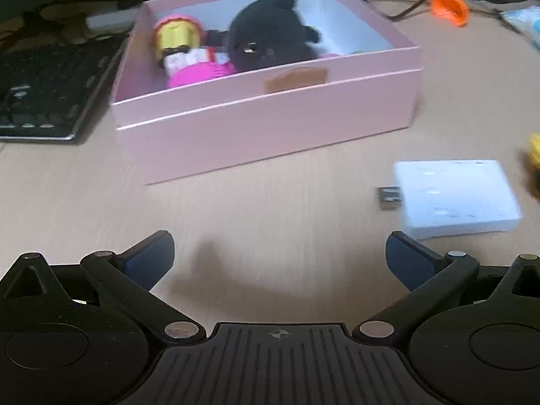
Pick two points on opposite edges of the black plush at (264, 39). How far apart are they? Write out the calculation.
Real size ≈ 6.3 cm
Opposite edges: (229, 56), (301, 22)
Size in the image = sqrt((301 - 229)^2 + (56 - 22)^2) = 80 px
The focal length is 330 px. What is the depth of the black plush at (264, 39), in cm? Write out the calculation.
Depth = focal length * real size / size in the image = 330 * 6.3 / 80 = 26.0 cm
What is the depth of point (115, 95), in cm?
17.4
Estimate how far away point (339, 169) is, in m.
0.215
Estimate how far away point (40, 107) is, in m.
0.240
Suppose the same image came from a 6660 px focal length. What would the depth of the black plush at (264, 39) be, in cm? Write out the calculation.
Depth = focal length * real size / size in the image = 6660 * 6.3 / 80 = 524.5 cm
